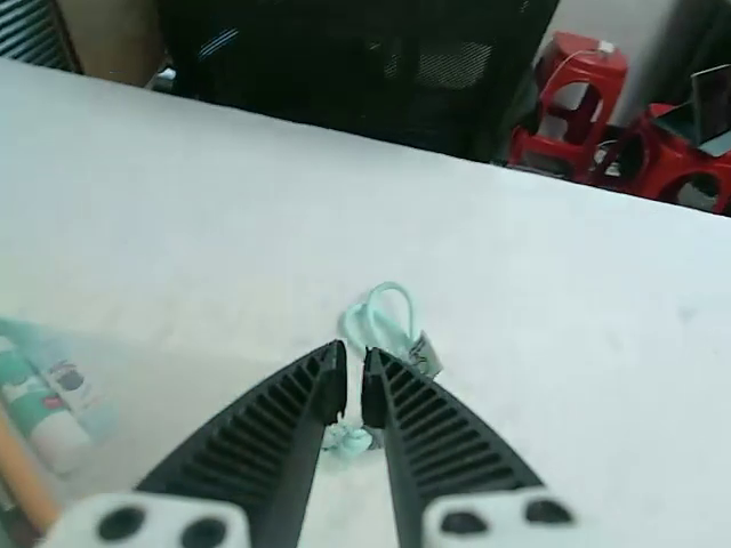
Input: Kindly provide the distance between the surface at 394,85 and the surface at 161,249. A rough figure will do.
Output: Roughly 35 cm
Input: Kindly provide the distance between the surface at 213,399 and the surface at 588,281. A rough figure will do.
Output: Roughly 30 cm
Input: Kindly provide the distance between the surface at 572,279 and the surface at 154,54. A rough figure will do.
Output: Roughly 126 cm
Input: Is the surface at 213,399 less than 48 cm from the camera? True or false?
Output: True
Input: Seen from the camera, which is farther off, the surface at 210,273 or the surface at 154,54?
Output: The surface at 154,54
